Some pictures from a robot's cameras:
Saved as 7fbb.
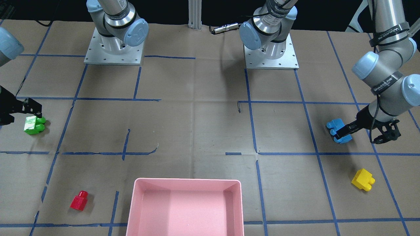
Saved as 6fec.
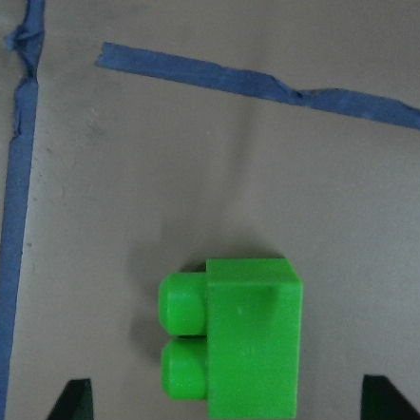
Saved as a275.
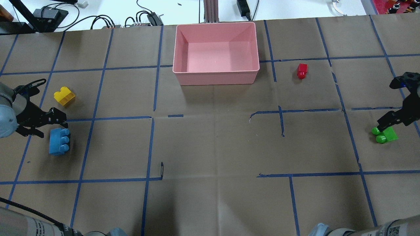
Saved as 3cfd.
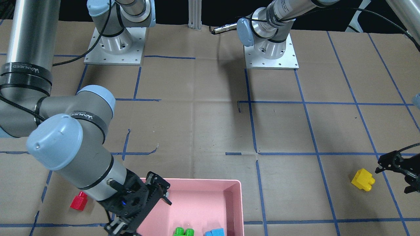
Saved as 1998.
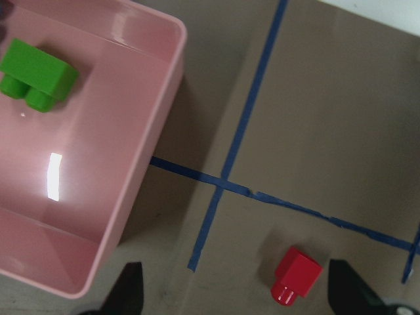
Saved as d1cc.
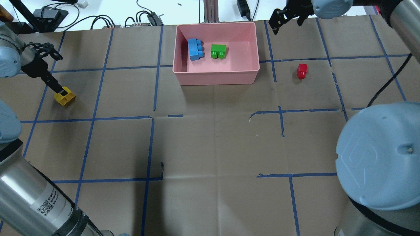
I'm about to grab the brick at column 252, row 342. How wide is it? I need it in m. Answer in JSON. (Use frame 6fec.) {"result_m": 0.055}
